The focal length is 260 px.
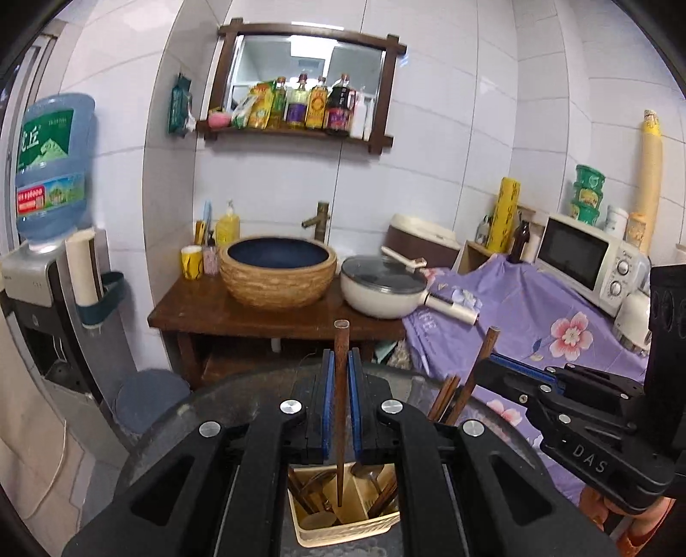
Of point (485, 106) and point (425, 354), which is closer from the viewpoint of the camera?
point (425, 354)

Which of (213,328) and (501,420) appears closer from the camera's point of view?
(501,420)

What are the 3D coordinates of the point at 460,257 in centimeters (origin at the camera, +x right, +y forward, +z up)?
(61.8, 127.1, 16.2)

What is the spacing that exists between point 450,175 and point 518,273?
0.54 meters

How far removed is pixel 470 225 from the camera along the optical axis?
1.20 metres

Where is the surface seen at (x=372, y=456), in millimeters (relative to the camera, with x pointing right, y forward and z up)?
(9, 69, -52)

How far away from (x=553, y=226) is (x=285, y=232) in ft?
3.66

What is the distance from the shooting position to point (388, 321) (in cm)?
81.3

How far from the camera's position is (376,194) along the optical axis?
106.0 cm

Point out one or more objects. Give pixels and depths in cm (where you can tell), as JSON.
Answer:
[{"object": "cream divided utensil holder", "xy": [343, 534]}, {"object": "microwave", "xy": [588, 257]}, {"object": "round glass table", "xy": [180, 420]}, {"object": "lidded white pot", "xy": [382, 287], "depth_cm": 73.9}, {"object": "water dispenser", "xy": [47, 266]}, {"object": "purple floral cloth", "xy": [536, 317], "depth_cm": 74.4}]

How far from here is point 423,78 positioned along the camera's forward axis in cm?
84.1

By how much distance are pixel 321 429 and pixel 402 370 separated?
577mm

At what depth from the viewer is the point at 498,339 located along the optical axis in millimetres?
738

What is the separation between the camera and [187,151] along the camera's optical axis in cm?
75.6

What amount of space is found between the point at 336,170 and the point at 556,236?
93.7 cm

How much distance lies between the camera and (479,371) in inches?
5.39

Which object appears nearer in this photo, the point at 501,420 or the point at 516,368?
the point at 516,368

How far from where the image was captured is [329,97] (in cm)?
77.6
